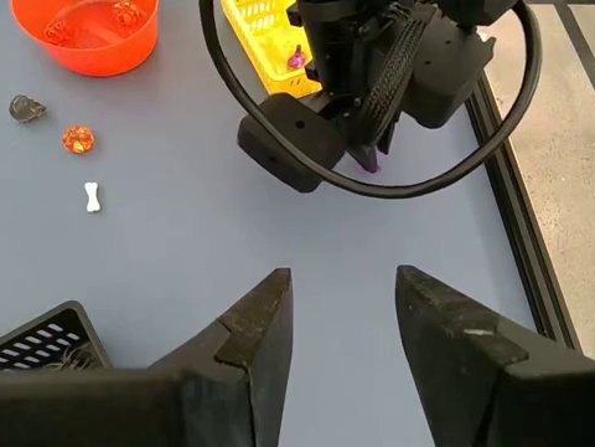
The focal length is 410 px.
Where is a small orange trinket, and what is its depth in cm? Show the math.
Position in the image: (77, 137)
Opposite edges: (62, 139), (94, 139)
Size in pixels = 94 - 62 = 32 px
Real size ≈ 2.5 cm
Depth = focal length * real size / size in pixels = 410 * 2.5 / 32 = 32.0 cm
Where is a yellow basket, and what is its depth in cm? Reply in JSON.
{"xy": [270, 39], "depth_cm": 40.1}
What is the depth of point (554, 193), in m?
1.364
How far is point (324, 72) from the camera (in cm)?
26.2
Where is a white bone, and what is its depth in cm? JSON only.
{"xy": [91, 186], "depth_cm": 32.8}
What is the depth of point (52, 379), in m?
0.036
